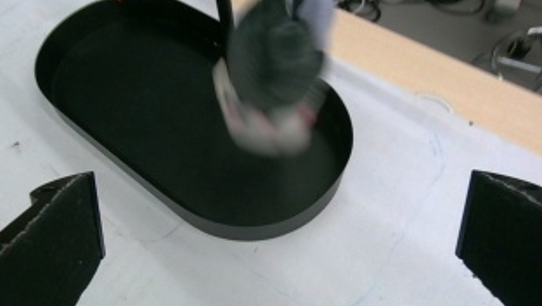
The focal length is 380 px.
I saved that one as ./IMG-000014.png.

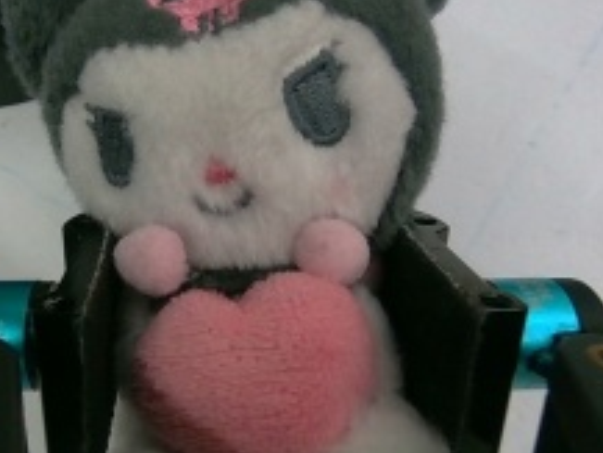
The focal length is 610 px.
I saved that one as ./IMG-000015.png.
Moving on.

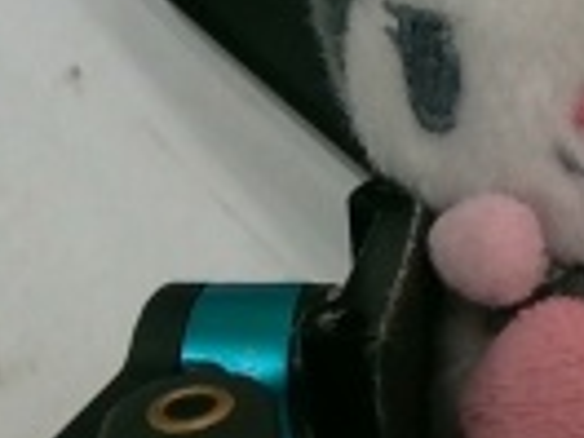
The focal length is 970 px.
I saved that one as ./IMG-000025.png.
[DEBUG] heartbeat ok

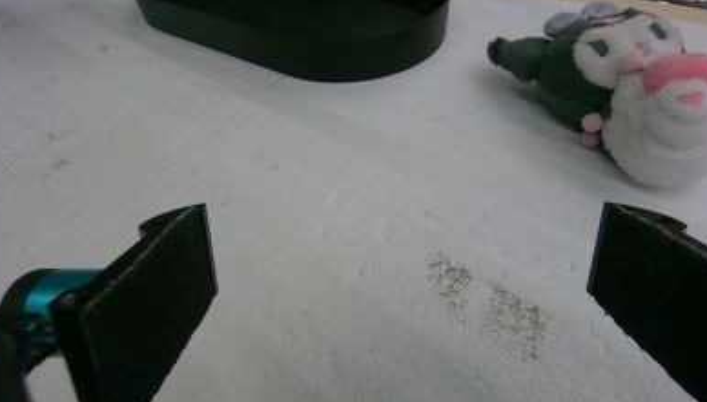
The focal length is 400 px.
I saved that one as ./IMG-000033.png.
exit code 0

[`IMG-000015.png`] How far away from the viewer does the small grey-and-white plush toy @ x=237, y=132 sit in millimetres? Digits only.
67
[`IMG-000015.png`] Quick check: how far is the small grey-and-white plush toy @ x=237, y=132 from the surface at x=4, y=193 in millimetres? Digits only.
148
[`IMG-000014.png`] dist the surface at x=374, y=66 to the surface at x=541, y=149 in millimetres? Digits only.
155
